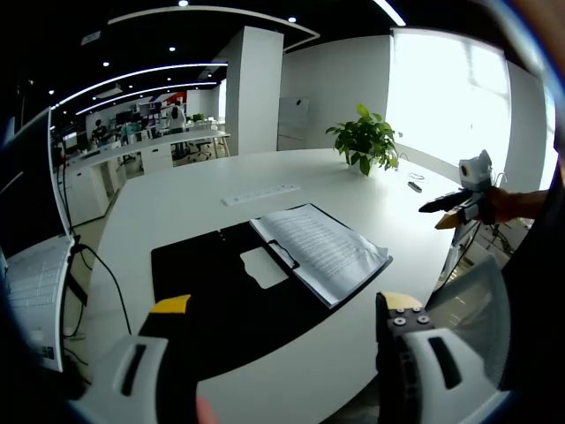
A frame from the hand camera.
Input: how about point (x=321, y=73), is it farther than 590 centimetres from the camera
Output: nope
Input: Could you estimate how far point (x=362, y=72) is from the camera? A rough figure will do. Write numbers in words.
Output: two hundred three centimetres
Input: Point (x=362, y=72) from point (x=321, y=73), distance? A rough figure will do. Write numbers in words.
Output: seventy-eight centimetres
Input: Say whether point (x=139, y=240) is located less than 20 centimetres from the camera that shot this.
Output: nope
